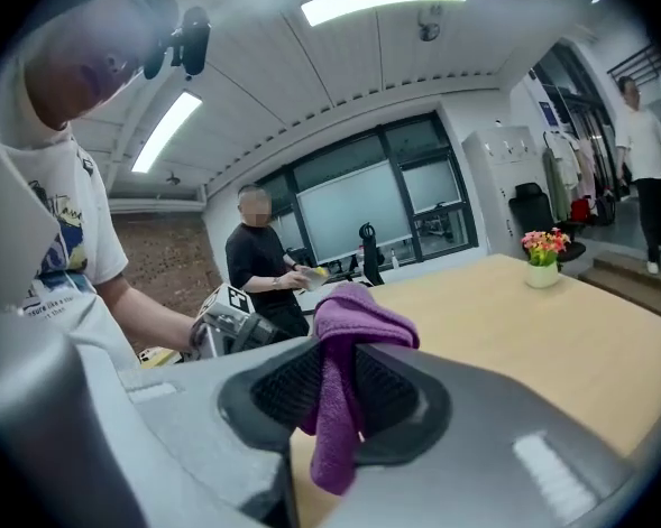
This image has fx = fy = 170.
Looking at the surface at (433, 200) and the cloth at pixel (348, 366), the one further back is the surface at (433, 200).
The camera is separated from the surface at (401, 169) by 6.8 ft.
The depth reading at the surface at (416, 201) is 7.0 ft.
